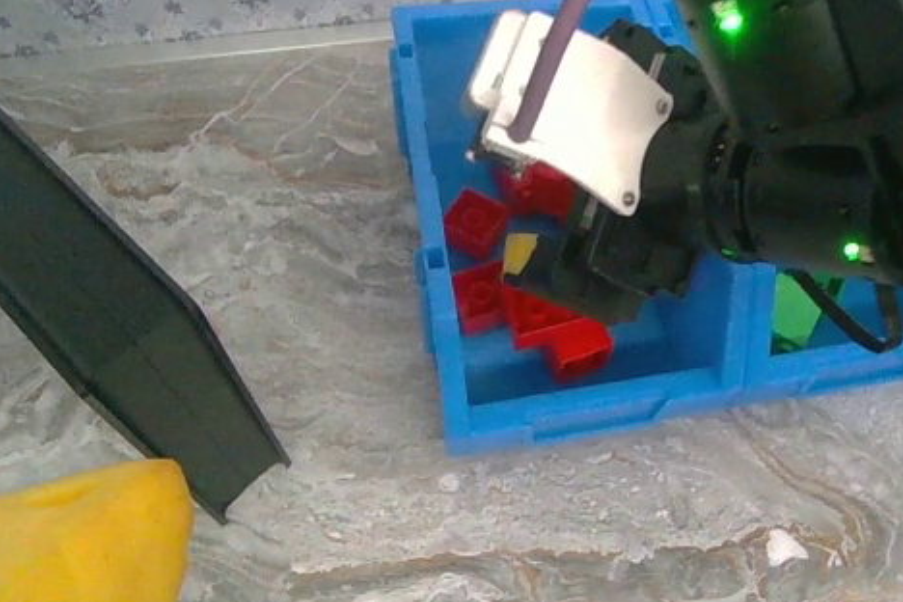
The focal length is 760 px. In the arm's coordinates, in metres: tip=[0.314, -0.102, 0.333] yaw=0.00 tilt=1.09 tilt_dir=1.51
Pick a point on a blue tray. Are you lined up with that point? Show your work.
Blue tray: at (575, 408)
Where the gripper would land, going straight down: below the picture
Offset right in the picture ≈ 0.037 m
Offset up in the picture ≈ 0.120 m
Picture right, in the arm's axes = (cos(yaw), sin(yaw)) = (cos(0.00), sin(0.00)) = (1.000, 0.000)
Picture up, in the arm's axes = (-sin(yaw), cos(yaw)) = (0.000, 1.000)
Move = offset right * picture right + offset up * picture up = 0.037 * (1.000, 0.000) + 0.120 * (0.000, 1.000) = (0.037, 0.120) m
Goal = tip + move = (0.314, -0.102) + (0.037, 0.120) = (0.351, 0.018) m
Distance to move = sqrt(0.037^2 + 0.120^2) = 0.126 m
Lined up (within 0.02 m)? 0.126 >= 0.02, so no
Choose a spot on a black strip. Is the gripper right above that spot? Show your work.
Black strip: at (93, 311)
Where the gripper would land, going straight down: below the picture
Offset right in the picture ≈ -0.140 m
Offset up in the picture ≈ 0.096 m
Picture right, in the arm's axes = (cos(yaw), sin(yaw)) = (cos(0.00), sin(0.00)) = (1.000, 0.000)
Picture up, in the arm's axes = (-sin(yaw), cos(yaw)) = (0.000, 1.000)
Move = offset right * picture right + offset up * picture up = -0.140 * (1.000, 0.000) + 0.096 * (0.000, 1.000) = (-0.140, 0.096) m
Goal = tip + move = (0.314, -0.102) + (-0.140, 0.096) = (0.174, -0.006) m
Distance to move = sqrt((-0.140)^2 + 0.096^2) = 0.170 m
Lined up (within 0.02 m)? 0.170 >= 0.02, so no
